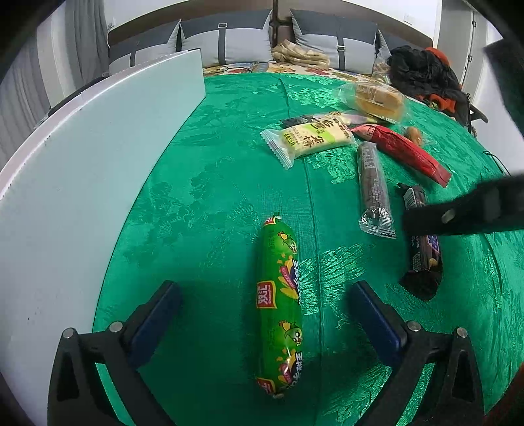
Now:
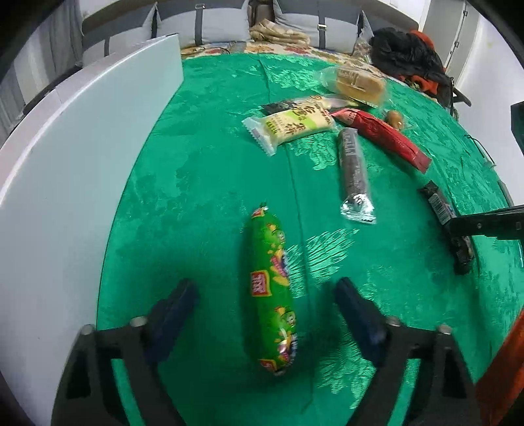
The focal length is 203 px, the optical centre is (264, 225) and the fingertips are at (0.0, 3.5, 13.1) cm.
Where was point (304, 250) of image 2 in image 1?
[318, 265]
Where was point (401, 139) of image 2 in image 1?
[420, 153]
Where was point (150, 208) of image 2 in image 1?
[162, 214]
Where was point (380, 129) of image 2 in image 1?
[399, 144]
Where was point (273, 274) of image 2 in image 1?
[281, 285]
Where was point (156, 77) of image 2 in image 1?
[177, 89]
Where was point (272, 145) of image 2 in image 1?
[290, 158]
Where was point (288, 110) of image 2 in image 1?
[306, 124]
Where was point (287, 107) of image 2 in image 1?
[305, 121]
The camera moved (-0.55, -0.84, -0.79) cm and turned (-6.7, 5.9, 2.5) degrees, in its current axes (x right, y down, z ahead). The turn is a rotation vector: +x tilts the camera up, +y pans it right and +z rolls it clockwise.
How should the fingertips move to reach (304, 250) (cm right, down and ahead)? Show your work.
Match in image 1: (318, 265)
Lens distortion: small
Corrected for the turn = (318, 265) rotated by (6.7, -5.9, -2.5) degrees = (297, 238)
Parallax in y = 238 − 250 = -12 px
Pixels from centre = 238 − 225 = 13 px
Depth = (focal length × move down − pixels from centre × move ahead) / parallax = (203 × (-0.84) − 13 × (-0.79)) / (-12) = (-170.52 − (-10.27)) / (-12) = -160.25 / (-12) = 13.4 cm
Right of the camera = (x − centre x) × depth / focal length = (304 − 264) × 13.4 / 203 = 2.6 cm
Down from the camera = (y − centre y) × depth / focal length = (250 − 225) × 13.4 / 203 = 1.7 cm
Offset = (right, down, depth) − fingertips = (2.6, 1.7, 13.4) − (0.0, 3.5, 13.1) = (2.6, -1.8, 0.3) cm
Between the fingers? maybe
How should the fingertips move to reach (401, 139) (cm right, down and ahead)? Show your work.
Match in image 1: (420, 153)
Lens distortion: large, but it has little effect on this depth
Corrected for the turn = (420, 153) rotated by (6.7, -5.9, -2.5) degrees = (392, 125)
Parallax in y = 125 − 139 = -14 px
Pixels from centre = 125 − 225 = -100 px
Depth = (focal length × move down − pixels from centre × move ahead) / parallax = (203 × (-0.84) − (-100) × (-0.79)) / (-14) = (-170.52 − 79) / (-14) = -249.52 / (-14) = 17.8 cm
Right of the camera ≈ 15.6 cm
Down from the camera ≈ -9.8 cm
Offset = (right, down, depth) − fingertips = (15.6, -9.8, 17.8) − (0.0, 3.5, 13.1) = (15.6, -13.3, 4.7) cm
Between the fingers? no
